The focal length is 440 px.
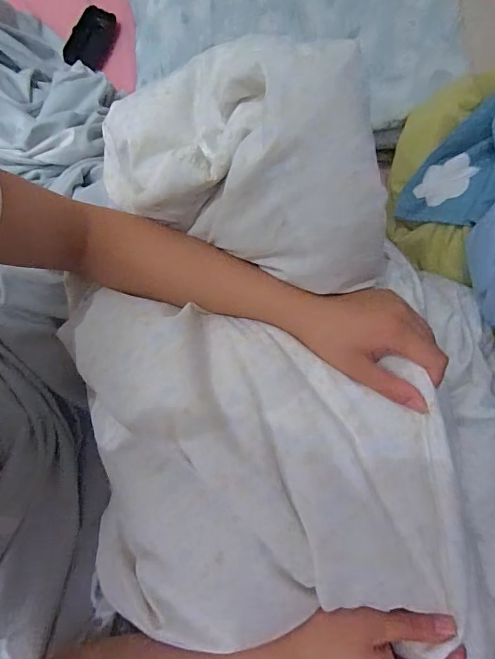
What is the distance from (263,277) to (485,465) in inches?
10.29

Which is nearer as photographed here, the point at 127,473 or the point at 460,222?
the point at 127,473

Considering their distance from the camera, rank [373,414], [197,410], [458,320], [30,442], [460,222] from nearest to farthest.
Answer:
[197,410] → [373,414] → [30,442] → [458,320] → [460,222]

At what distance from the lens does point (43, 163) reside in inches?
18.36

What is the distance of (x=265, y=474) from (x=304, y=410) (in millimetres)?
55

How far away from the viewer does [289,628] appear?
35.8 cm

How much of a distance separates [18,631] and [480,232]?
57.9cm

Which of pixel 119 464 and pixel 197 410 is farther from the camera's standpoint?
pixel 119 464

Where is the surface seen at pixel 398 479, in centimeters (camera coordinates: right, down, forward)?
(10.6, 10.9, 34.3)

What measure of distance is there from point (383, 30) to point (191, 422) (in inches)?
22.52

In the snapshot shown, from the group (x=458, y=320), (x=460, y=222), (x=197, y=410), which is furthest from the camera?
(x=460, y=222)

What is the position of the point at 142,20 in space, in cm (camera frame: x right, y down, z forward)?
(-14.4, -41.6, 54.9)

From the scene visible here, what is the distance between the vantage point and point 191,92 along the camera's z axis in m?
0.373

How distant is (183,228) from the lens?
1.298 ft

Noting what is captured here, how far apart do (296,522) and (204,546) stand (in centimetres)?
6.9

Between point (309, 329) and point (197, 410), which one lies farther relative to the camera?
point (309, 329)

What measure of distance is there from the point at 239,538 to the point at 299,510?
4.8 centimetres

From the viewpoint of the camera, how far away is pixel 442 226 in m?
0.512

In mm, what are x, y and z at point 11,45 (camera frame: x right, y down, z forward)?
(-333, -399, 555)

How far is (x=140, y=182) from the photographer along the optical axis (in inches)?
14.90

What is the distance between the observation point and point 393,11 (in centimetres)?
57.7

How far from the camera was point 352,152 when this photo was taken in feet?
0.978

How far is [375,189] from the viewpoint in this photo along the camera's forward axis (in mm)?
316
